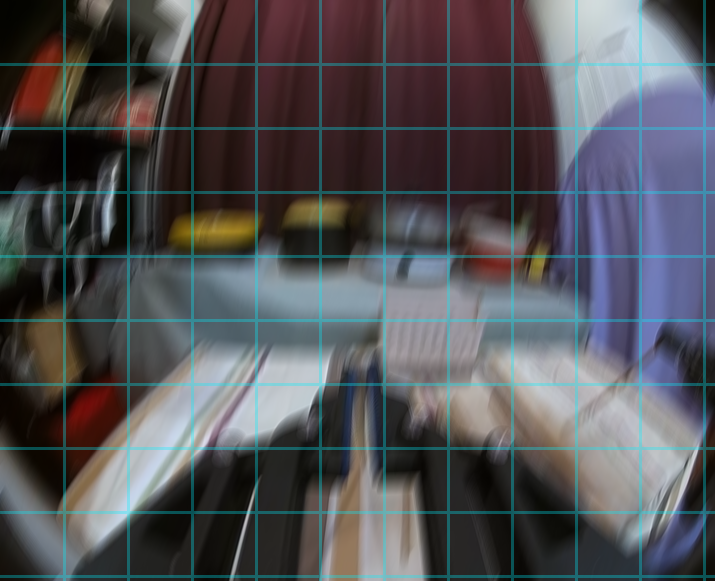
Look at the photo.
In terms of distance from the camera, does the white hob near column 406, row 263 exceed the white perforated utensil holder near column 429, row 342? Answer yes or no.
Yes
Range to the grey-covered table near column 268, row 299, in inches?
Roughly 23.9 inches
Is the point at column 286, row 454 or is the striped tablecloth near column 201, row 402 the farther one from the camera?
The striped tablecloth near column 201, row 402
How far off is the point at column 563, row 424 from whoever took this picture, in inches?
Roughly 12.2 inches
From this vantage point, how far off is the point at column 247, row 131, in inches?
Roughly 35.8 inches
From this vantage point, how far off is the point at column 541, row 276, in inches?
Roughly 29.1 inches
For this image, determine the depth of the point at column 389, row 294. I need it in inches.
Roughly 17.4 inches
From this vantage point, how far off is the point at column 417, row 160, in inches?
Roughly 38.1 inches
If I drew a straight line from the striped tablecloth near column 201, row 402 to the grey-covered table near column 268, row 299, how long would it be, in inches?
Roughly 11.9 inches
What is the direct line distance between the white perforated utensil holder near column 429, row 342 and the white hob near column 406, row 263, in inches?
Roughly 10.1 inches
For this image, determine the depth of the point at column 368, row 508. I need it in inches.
Roughly 8.6 inches
